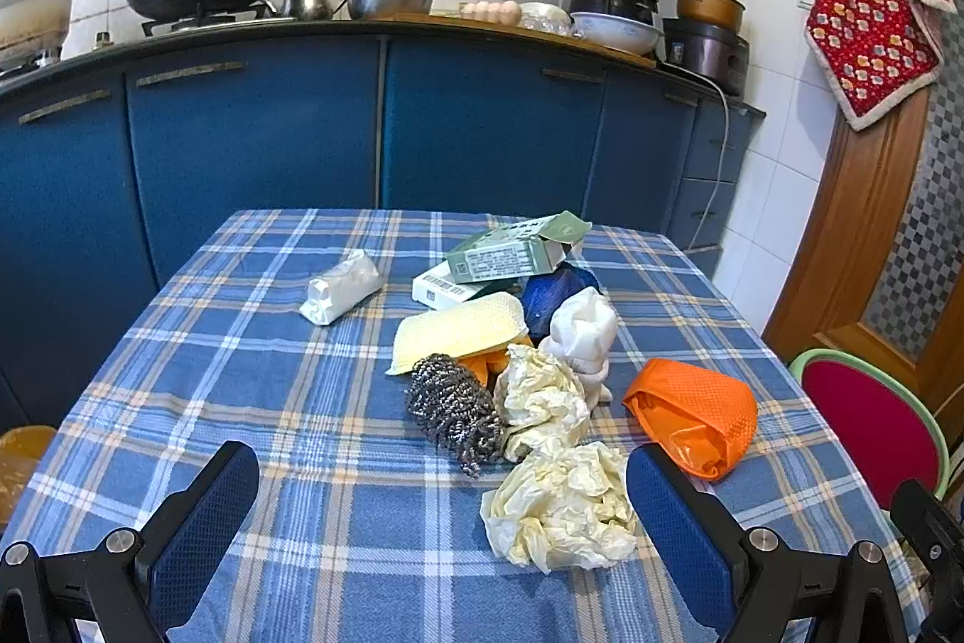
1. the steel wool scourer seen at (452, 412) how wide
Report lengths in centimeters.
Around 4.1cm, I'd say.
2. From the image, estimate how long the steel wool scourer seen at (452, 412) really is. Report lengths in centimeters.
Probably 6.3cm.
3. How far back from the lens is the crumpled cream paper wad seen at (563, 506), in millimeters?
That's 167mm.
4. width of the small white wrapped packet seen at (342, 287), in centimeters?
I'd estimate 3.5cm.
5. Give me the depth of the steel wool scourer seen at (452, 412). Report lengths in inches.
I'd estimate 8.5in.
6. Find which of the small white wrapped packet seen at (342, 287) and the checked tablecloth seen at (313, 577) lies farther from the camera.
The small white wrapped packet.
